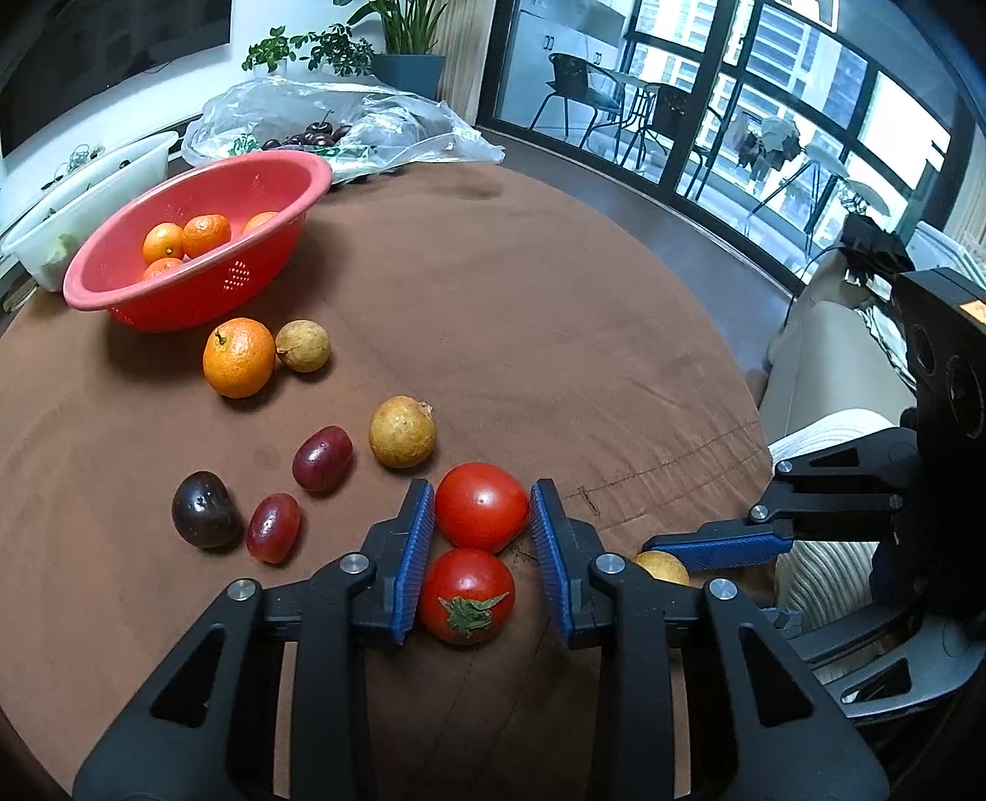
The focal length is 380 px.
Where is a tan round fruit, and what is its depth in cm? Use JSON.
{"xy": [402, 429], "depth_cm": 13.7}
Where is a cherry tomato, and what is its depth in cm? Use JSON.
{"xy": [467, 593], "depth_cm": 9.6}
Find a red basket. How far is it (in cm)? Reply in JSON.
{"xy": [285, 182], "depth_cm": 22.6}
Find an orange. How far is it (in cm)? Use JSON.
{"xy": [238, 360], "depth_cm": 14.1}
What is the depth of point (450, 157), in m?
0.296
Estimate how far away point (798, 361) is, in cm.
63.5
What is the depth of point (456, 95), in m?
1.914
